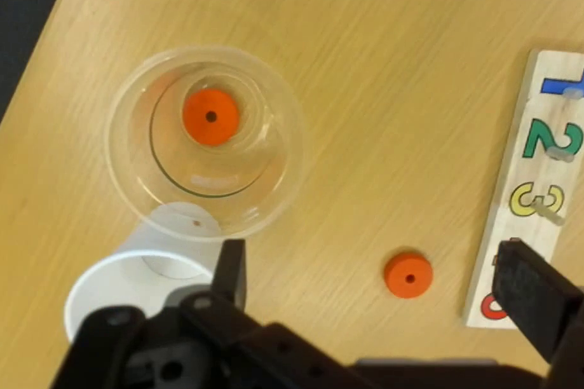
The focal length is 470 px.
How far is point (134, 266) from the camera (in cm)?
32.9
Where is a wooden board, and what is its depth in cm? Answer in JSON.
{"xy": [565, 75], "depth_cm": 31.5}
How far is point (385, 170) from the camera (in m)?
0.341
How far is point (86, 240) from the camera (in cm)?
34.5
